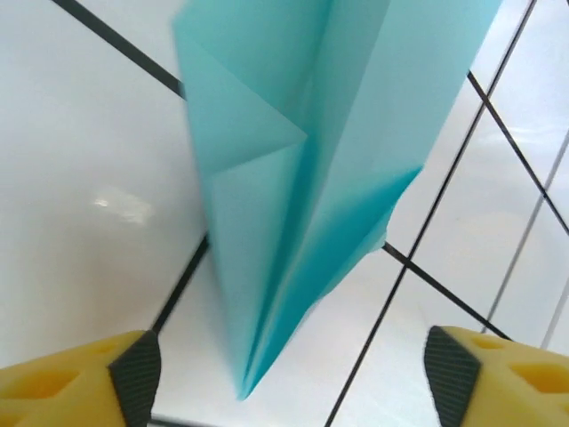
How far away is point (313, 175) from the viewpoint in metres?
0.136

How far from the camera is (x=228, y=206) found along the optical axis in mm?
123

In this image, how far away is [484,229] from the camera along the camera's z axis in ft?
0.692

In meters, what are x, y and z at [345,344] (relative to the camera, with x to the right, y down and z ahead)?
(0.029, 0.060, 0.164)

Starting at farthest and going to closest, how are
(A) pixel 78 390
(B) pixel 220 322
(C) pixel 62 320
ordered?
1. (B) pixel 220 322
2. (C) pixel 62 320
3. (A) pixel 78 390

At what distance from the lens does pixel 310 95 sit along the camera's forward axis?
13.3 cm

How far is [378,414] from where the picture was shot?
186mm

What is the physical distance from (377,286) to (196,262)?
0.091 meters

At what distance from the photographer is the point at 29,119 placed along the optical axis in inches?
3.56

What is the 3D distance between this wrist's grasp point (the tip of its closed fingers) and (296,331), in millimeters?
54

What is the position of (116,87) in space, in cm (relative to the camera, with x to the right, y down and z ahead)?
(-4.8, -3.7, 10.0)

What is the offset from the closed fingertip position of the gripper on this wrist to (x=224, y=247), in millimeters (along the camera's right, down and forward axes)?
(-23, -24, 31)

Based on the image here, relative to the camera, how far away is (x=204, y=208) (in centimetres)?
11.9

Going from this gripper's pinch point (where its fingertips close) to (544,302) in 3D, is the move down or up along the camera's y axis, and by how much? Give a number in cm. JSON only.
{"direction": "down", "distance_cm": 3.2}

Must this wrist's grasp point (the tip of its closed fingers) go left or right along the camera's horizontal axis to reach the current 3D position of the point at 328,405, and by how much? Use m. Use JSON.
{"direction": "right", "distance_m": 0.019}

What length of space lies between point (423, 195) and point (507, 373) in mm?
122

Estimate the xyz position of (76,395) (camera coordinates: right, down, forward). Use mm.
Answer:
(-37, 31, 61)

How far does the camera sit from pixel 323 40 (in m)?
0.131

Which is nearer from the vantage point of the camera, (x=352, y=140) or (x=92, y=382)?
(x=92, y=382)

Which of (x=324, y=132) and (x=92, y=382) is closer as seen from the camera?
(x=92, y=382)

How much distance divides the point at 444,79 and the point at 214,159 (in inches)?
4.81

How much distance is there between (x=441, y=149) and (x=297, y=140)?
8.7cm

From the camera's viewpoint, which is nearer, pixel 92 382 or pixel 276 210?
pixel 92 382

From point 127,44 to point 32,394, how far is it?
0.090 m

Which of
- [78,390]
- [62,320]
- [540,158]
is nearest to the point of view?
[78,390]

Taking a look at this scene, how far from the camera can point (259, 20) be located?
11.8cm

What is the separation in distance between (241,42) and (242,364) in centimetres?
11.7
